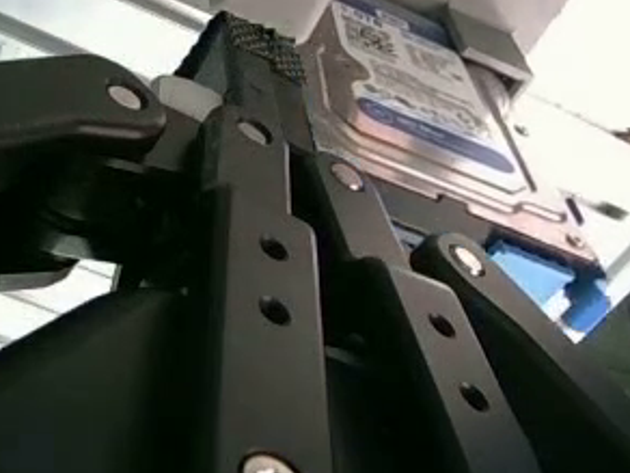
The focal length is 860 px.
1. Determine whether pixel (497, 171) is located at a distance greater than 22 inches from the camera. True or false?
false
2. Determine whether pixel (195, 461) is located at a distance greater than 5 inches from the camera. True or false?
false
3. Determine whether the disk near (430, 113) is located at a distance greater than 7 inches from the camera. True or false?
true
4. Determine whether pixel (14, 197) is located at a distance greater than 10 inches from the camera. True or false?
false
5. Determine whether pixel (432, 260) is located at a distance greater than 2 inches from the camera. True or false?
true
